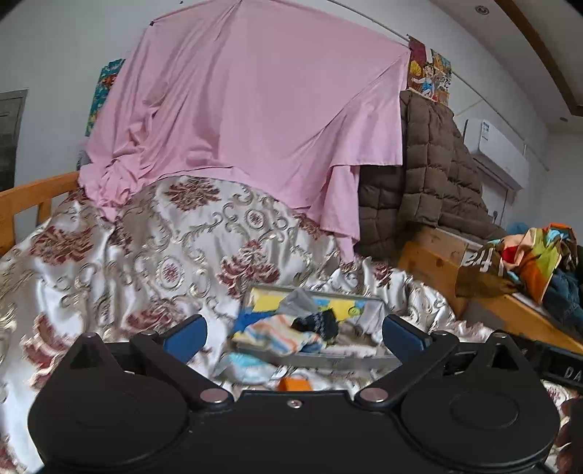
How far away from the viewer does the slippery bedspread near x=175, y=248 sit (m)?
0.61 m
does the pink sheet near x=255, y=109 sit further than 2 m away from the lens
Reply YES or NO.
NO
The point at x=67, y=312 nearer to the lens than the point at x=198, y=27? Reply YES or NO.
YES
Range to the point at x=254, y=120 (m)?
1.04 m
